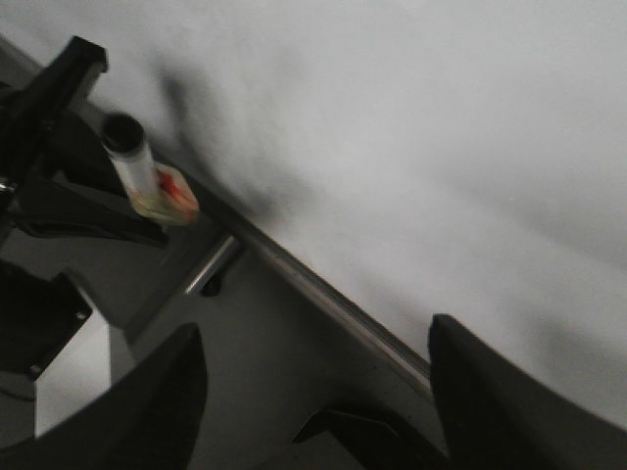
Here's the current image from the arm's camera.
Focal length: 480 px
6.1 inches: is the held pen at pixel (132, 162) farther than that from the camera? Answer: Yes.
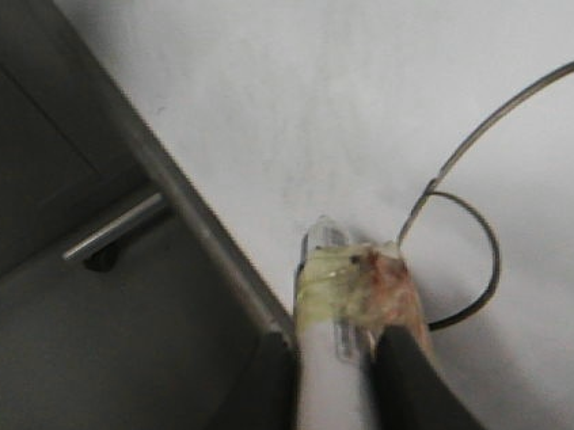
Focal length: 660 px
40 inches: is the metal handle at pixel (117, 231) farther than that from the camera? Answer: Yes.
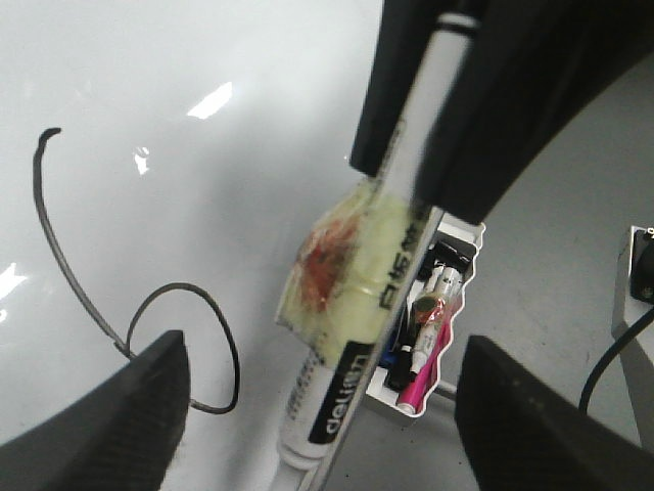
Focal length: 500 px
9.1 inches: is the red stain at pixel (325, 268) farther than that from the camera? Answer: No.
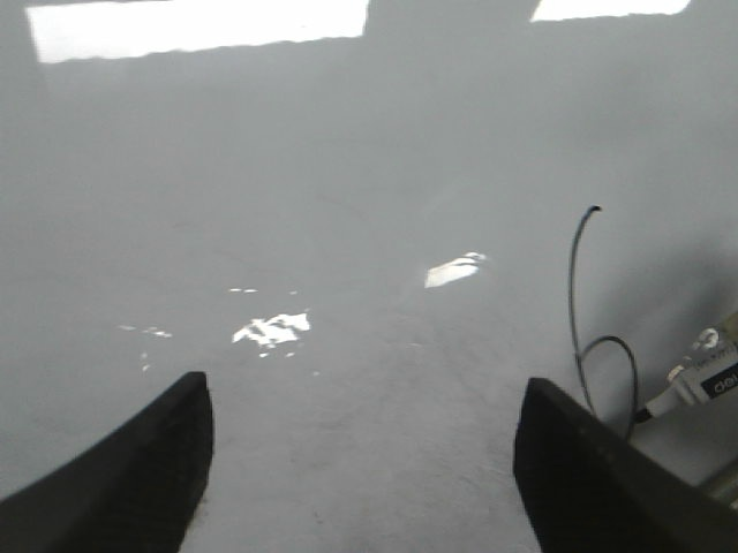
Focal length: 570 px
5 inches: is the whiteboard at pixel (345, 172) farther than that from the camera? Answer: Yes.
